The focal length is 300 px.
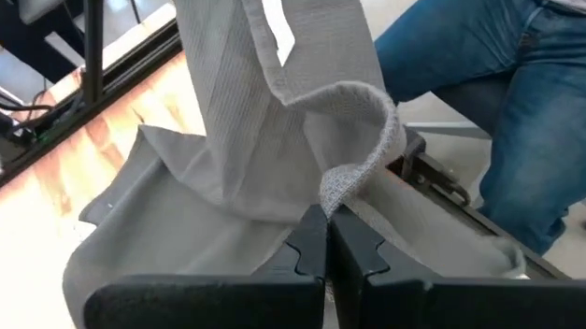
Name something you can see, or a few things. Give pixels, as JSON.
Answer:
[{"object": "towel", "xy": [267, 117]}]

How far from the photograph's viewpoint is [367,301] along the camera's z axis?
61mm

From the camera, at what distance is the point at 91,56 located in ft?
1.543

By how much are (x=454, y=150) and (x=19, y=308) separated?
1.285 meters

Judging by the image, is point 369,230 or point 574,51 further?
point 574,51

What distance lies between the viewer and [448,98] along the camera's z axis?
0.764 meters

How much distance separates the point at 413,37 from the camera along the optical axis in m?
0.693

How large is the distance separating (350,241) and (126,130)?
497 millimetres

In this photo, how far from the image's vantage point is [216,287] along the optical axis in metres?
0.034

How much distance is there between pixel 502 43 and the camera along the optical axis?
24.21 inches

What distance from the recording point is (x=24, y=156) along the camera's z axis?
492mm

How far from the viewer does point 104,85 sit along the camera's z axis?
52.8cm

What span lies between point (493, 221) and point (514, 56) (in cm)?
34.7

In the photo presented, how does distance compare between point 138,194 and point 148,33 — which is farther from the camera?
point 148,33

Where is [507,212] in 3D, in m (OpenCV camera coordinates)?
(0.381, 0.086, 0.527)

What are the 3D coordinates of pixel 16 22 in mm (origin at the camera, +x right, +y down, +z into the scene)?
(-674, -345, 745)

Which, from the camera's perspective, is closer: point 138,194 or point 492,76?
point 138,194

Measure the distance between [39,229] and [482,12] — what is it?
0.877 m
